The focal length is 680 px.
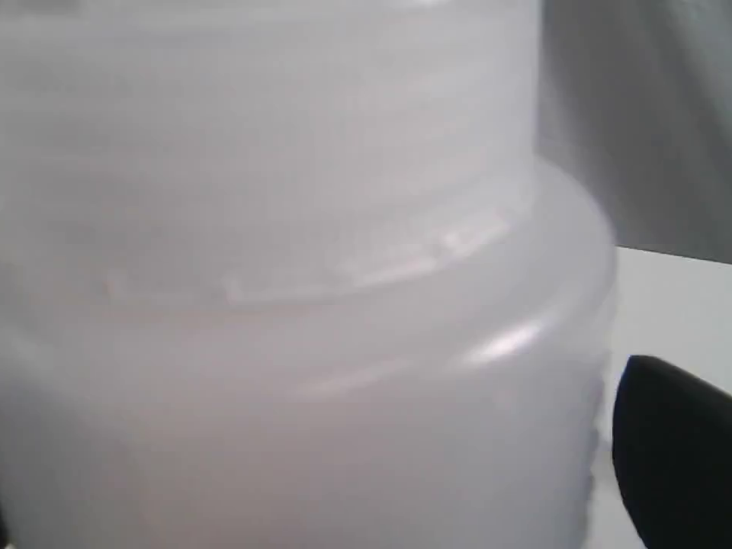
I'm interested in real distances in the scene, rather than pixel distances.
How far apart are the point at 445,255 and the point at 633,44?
0.344m

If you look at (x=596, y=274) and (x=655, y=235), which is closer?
(x=596, y=274)

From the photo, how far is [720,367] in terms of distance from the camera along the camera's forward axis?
31.2 cm

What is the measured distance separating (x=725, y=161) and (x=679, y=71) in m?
0.091

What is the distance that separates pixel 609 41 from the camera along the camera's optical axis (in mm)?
611

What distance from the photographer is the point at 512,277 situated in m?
0.375

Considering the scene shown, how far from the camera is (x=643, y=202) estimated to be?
618 millimetres

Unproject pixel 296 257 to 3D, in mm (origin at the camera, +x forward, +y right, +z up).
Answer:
(394, -41, 10)

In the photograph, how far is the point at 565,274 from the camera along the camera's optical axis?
384mm

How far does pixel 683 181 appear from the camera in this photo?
602 mm

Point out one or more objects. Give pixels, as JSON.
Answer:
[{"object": "bottle", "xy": [276, 304]}]

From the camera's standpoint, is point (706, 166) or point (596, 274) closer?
point (596, 274)

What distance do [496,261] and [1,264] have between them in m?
0.278

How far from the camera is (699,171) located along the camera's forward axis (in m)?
0.594

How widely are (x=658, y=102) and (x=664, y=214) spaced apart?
9.7 cm

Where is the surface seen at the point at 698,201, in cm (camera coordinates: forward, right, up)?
(60.4, 28.3, 6.3)

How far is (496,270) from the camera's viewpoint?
0.383 metres
